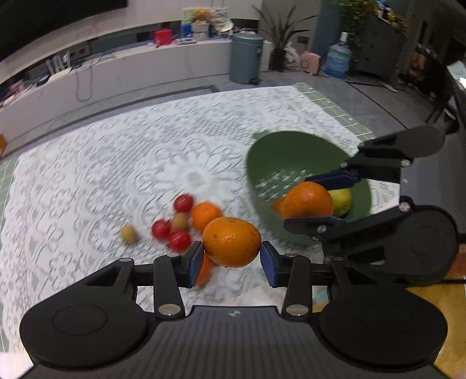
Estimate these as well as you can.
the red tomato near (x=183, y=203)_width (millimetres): 29
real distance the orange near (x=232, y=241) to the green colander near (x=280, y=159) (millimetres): 266
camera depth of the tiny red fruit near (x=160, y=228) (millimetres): 283
